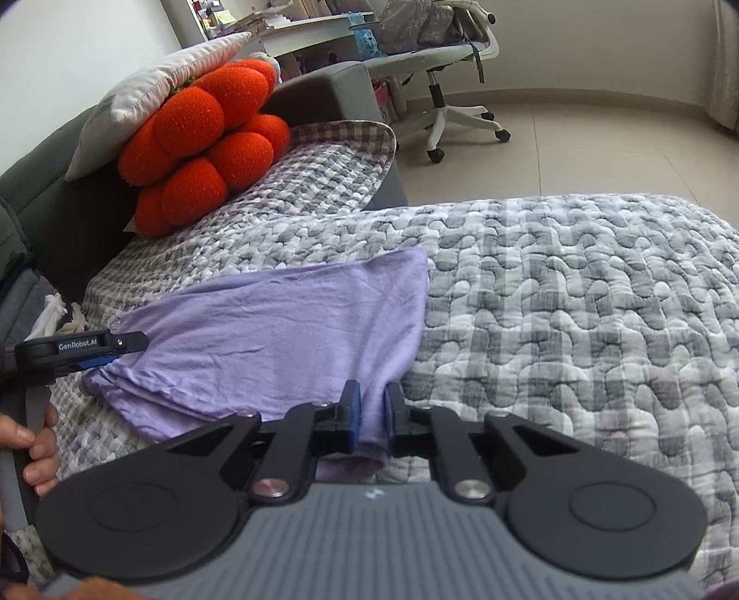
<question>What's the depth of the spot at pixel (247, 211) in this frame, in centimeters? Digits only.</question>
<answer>49.2</answer>
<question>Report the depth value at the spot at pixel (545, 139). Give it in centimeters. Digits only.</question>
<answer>123.2</answer>
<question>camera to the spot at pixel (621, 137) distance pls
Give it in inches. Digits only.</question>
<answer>43.1</answer>
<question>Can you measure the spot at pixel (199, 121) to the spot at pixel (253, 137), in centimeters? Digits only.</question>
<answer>11.3</answer>
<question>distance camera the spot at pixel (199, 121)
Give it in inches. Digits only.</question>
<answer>18.0</answer>
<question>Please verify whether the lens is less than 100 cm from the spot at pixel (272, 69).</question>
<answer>Yes</answer>
